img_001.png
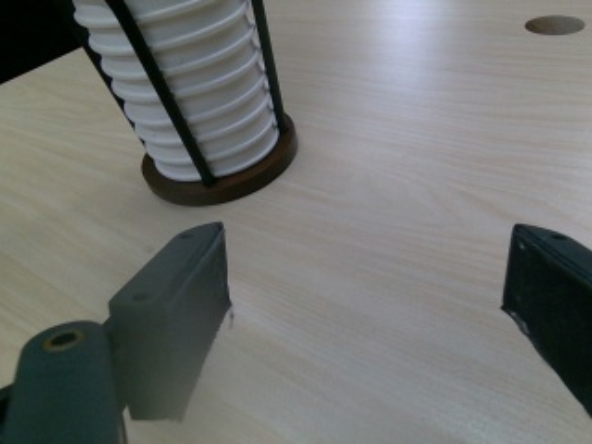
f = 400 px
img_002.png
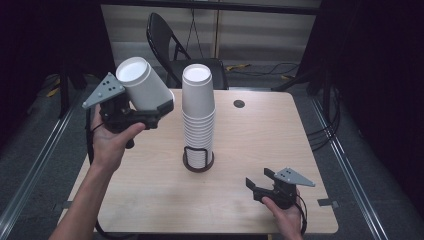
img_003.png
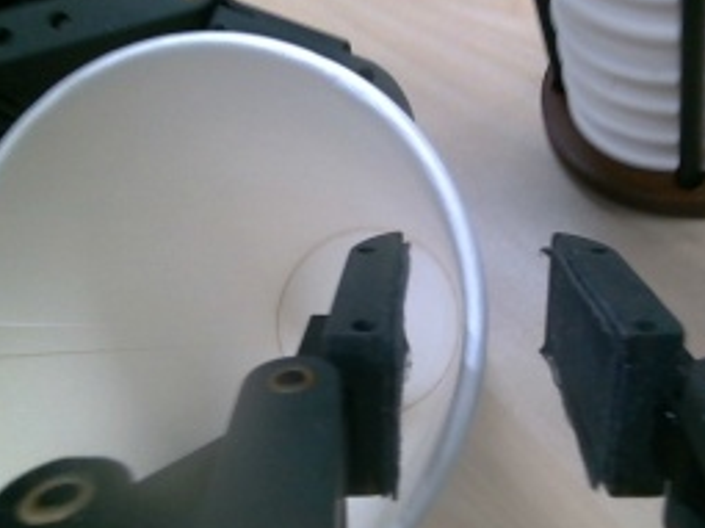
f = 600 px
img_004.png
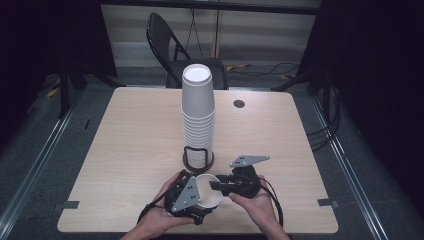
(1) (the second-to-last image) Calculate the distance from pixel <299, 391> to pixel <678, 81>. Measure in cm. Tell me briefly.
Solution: About 14.1 centimeters, straight-line.
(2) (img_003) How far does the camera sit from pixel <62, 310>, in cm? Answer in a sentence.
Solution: It's roughly 12.8 centimeters from the lens.
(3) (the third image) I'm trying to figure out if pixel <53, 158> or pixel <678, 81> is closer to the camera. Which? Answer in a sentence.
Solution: That's pixel <53, 158>.
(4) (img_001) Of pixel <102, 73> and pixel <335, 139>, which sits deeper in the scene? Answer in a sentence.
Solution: Pixel <335, 139> sits farther back.
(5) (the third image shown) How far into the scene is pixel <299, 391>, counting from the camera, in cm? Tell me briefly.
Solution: Approximately 6.9 centimeters.
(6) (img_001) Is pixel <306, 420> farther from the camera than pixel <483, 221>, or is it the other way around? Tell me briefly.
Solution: Looks like pixel <483, 221>.
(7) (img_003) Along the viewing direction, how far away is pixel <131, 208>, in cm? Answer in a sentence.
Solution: Its depth is about 12.9 centimeters.
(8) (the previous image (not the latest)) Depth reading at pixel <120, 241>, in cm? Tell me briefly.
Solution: About 13.2 centimeters.
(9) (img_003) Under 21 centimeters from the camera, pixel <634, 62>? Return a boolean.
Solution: True
